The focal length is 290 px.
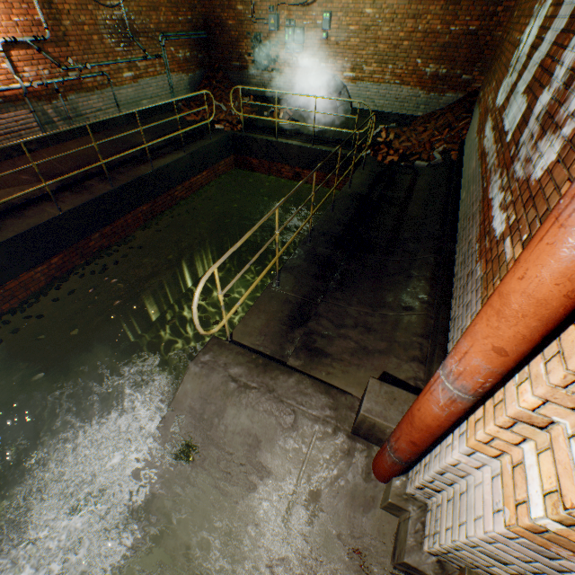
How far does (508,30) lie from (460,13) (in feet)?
6.65

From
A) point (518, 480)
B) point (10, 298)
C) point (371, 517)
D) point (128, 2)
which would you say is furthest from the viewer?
point (128, 2)

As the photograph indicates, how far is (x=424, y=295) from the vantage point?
3.63 metres

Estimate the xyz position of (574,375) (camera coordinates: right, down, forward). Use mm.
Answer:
(965, 297, 966)

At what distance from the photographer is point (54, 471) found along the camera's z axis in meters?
6.60

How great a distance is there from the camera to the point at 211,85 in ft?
35.1

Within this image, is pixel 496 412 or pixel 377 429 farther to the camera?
pixel 377 429

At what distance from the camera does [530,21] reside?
4.14 metres

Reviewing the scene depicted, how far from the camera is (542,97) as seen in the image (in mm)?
2492

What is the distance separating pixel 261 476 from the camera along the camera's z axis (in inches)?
100

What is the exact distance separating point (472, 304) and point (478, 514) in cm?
156

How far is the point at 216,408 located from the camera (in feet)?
9.35

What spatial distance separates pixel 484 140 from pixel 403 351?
12.5 feet

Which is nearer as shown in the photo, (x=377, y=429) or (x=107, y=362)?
(x=377, y=429)

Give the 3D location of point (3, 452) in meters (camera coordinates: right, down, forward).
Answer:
(-6.12, 3.55, 6.19)

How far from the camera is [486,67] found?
7.79 m

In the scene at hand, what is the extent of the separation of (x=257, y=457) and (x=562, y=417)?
227cm

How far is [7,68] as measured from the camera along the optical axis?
6035mm

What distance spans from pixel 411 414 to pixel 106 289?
25.3 feet

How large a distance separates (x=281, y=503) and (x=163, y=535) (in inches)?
38.1

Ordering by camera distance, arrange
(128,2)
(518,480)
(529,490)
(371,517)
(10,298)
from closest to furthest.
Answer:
1. (529,490)
2. (518,480)
3. (371,517)
4. (10,298)
5. (128,2)

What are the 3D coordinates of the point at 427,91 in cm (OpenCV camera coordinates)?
(419, -589, 862)

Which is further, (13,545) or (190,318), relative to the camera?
(190,318)
